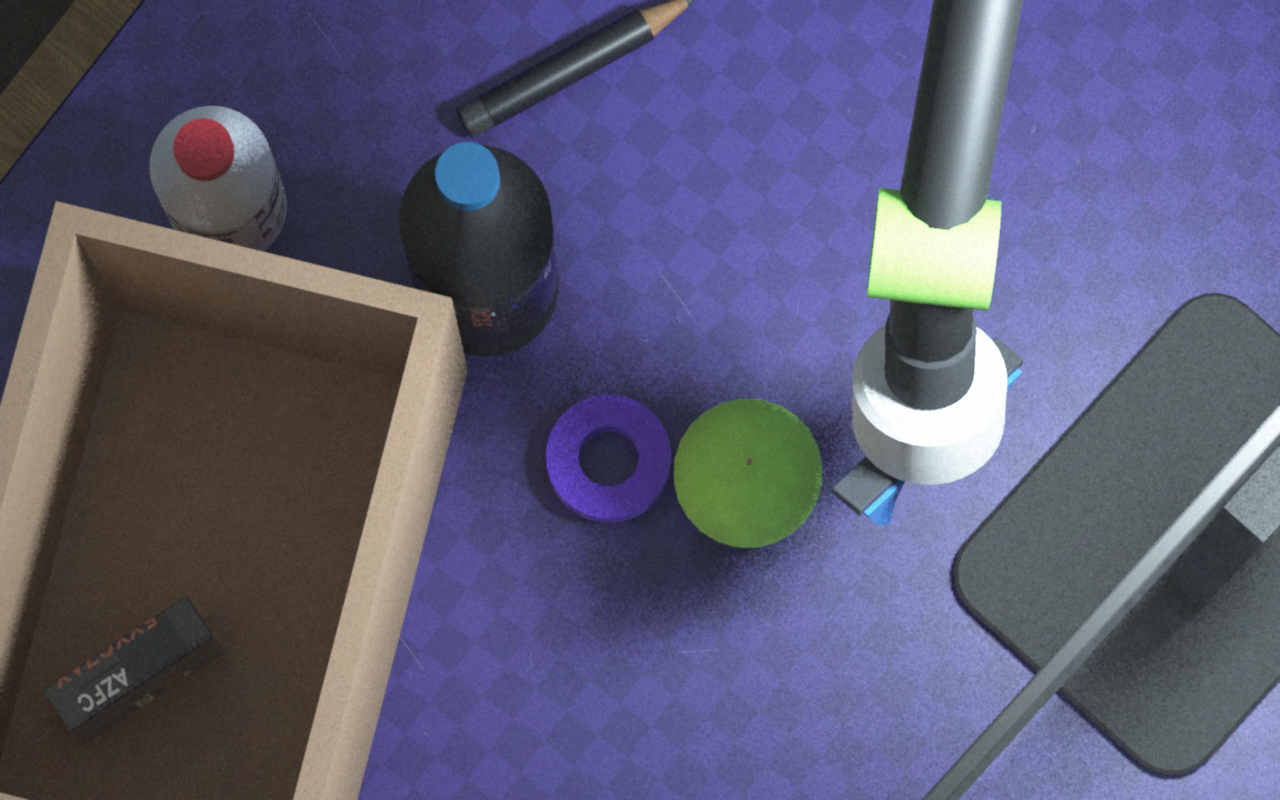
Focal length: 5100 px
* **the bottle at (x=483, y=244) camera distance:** 8 ft
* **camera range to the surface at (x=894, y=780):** 9 ft
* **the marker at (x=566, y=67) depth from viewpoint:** 9 ft
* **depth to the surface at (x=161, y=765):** 9 ft
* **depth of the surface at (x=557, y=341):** 9 ft
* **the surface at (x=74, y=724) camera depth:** 9 ft
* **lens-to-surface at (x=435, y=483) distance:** 9 ft
